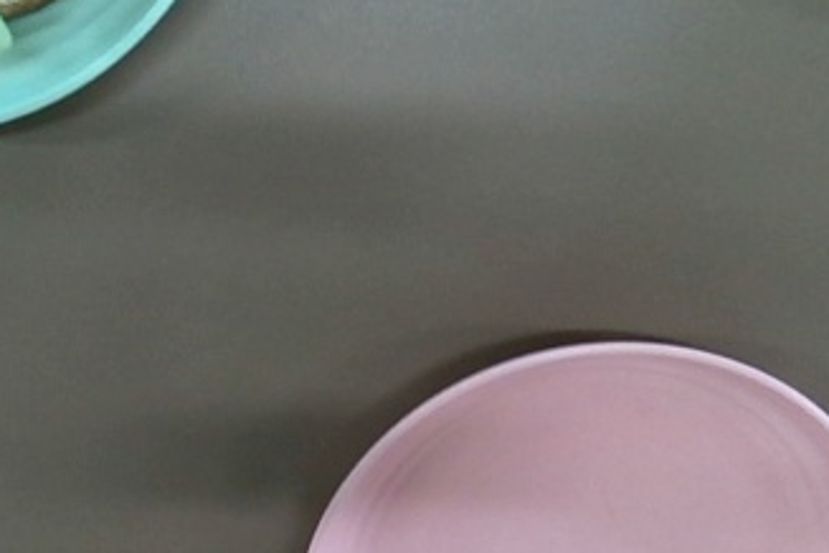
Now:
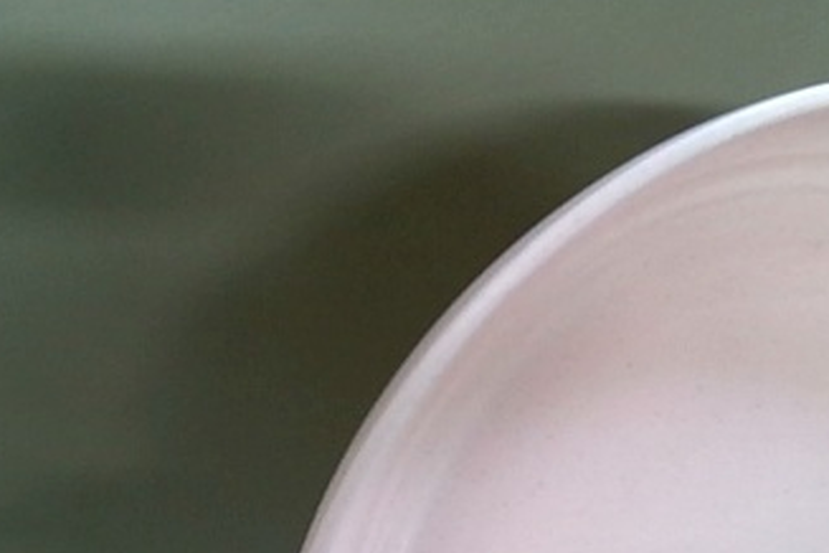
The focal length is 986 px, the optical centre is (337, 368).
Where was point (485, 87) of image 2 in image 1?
[682, 256]
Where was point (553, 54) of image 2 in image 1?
[732, 235]
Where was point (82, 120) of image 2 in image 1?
[411, 268]
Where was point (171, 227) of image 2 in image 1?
[460, 339]
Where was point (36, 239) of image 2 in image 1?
[372, 342]
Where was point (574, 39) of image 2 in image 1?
[747, 226]
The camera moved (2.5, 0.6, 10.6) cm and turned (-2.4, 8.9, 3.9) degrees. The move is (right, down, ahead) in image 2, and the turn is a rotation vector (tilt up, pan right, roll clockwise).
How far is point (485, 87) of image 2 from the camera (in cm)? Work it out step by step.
In image 1: (682, 256)
Lens distortion: small
Without the rotation = (682, 256) rotated by (2.4, -8.9, -3.9) degrees = (510, 202)
Disparity in y = 202 - 87 = 115 px
Pixels from centre = 202 - 368 = -166 px
Depth = (focal length * move down - pixels from centre * move ahead) / disparity = (986 * 0.6 - (-166) * 10.6) / 115 = (591.6 - (-1759.6)) / 115 = 2351.2 / 115 = 20.4 cm
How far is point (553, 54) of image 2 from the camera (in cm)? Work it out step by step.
In image 1: (732, 235)
Lens distortion: small
Without the rotation = (732, 235) rotated by (2.4, -8.9, -3.9) degrees = (555, 179)
Disparity in y = 179 - 54 = 125 px
Pixels from centre = 179 - 368 = -189 px
Depth = (focal length * move down - pixels from centre * move ahead) / disparity = (986 * 0.6 - (-189) * 10.6) / 125 = (591.6 - (-2003.4)) / 125 = 2595 / 125 = 20.8 cm
